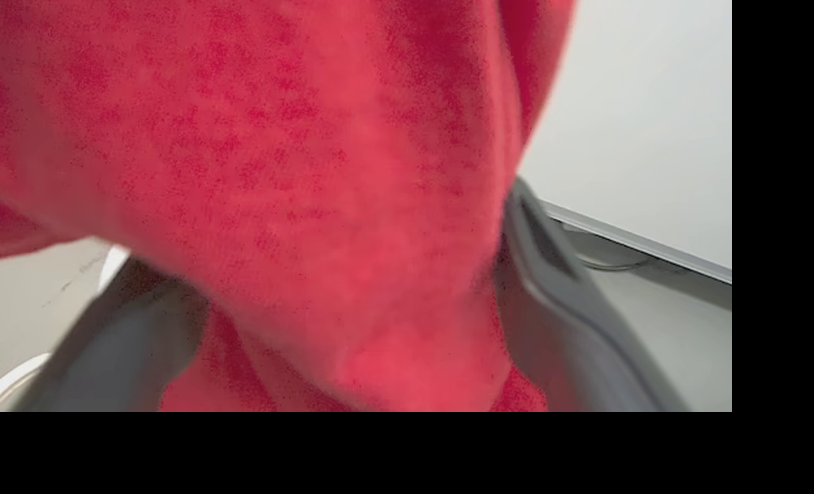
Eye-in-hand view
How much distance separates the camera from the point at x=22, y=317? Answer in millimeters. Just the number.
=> 643
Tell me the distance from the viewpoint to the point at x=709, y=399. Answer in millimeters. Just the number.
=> 661
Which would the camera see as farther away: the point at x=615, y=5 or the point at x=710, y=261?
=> point at x=710, y=261
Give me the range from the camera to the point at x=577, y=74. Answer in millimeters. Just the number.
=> 596
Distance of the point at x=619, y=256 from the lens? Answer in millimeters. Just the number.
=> 776
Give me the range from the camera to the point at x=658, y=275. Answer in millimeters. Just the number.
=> 765
